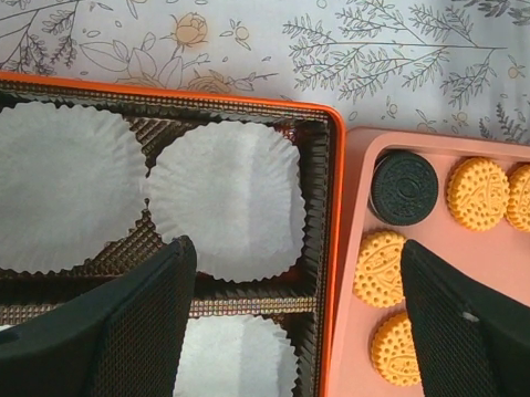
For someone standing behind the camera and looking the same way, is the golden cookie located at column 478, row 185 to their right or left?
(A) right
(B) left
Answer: A
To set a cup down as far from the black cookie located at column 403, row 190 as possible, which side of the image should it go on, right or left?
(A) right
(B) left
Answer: B
